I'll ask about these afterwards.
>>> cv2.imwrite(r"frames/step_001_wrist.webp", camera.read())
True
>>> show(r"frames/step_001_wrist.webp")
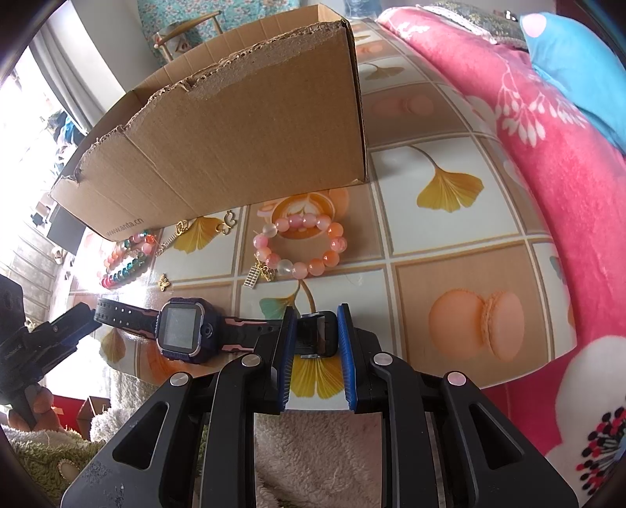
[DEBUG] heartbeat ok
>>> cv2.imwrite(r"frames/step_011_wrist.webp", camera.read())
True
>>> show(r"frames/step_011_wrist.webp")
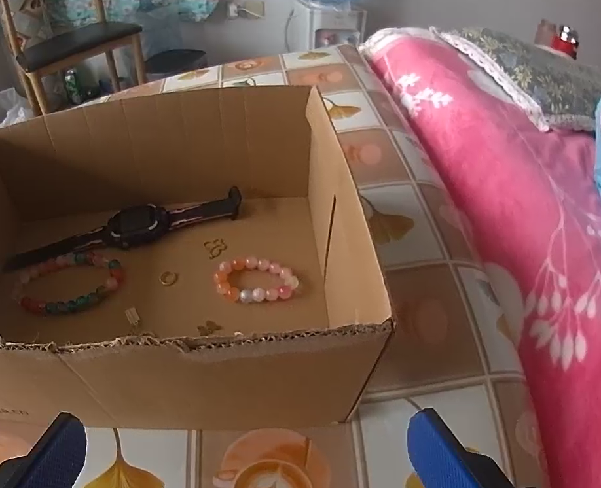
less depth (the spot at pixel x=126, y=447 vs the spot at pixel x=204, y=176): The spot at pixel x=126, y=447.
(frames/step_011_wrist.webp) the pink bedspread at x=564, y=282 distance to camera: 29 cm.
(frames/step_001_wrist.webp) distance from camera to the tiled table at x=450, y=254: 13 cm.
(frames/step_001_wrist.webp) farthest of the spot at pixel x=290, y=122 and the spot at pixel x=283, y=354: The spot at pixel x=290, y=122.
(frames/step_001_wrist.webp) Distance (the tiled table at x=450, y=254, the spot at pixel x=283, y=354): 11 cm.
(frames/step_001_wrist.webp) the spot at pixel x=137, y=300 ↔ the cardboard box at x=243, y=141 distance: 16 cm.
